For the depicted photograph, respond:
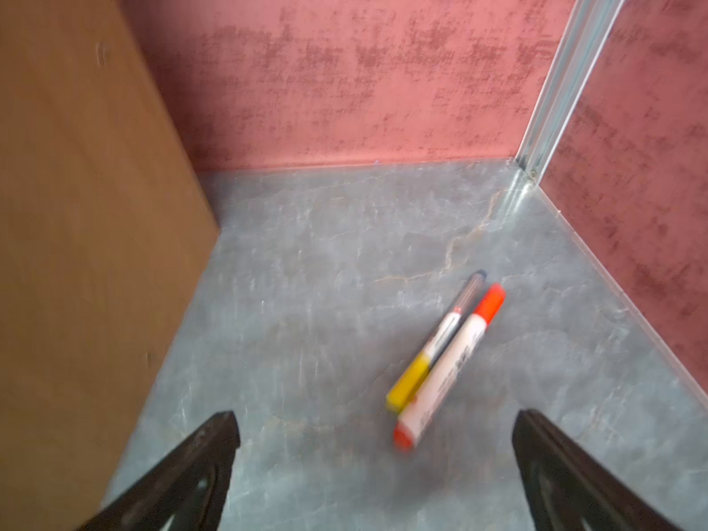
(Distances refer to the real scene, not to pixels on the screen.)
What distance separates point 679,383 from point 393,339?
0.218 metres

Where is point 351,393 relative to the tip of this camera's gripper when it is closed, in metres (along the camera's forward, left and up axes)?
(0.121, 0.008, -0.037)

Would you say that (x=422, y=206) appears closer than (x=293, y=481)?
No

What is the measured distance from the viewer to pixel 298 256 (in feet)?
0.990

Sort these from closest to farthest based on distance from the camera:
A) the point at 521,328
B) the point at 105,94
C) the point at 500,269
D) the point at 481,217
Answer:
the point at 105,94 < the point at 521,328 < the point at 500,269 < the point at 481,217

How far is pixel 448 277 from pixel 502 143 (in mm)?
276

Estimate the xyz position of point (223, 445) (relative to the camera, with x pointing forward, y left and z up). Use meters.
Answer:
(0.094, 0.039, -0.051)

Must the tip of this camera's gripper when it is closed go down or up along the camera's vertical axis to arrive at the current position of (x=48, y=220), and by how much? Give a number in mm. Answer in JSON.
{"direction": "up", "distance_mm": 69}

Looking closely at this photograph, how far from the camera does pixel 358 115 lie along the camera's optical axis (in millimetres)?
392

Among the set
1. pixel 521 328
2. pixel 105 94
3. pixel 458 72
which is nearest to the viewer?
pixel 105 94

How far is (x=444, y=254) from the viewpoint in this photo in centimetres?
29.8

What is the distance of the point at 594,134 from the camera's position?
34.3 cm

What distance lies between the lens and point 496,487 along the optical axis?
179mm

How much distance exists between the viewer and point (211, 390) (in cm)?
22.3

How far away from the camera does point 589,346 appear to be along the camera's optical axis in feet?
0.762

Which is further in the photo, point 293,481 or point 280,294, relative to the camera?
point 280,294

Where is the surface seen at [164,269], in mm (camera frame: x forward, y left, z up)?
(237, 144, -2)

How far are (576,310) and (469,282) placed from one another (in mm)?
95

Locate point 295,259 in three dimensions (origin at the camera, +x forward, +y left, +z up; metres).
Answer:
(0.299, 0.057, 0.006)

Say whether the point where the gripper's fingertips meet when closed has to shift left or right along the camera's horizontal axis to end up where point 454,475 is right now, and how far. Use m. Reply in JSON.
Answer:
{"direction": "right", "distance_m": 0.056}

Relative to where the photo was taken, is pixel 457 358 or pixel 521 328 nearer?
pixel 457 358

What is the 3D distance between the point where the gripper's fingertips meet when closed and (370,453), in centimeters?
11.6

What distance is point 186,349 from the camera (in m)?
0.243

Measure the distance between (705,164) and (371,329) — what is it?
31.6 cm

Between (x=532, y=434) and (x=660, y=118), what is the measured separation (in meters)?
0.355

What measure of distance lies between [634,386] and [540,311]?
7.7cm

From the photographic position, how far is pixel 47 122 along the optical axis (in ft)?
0.495
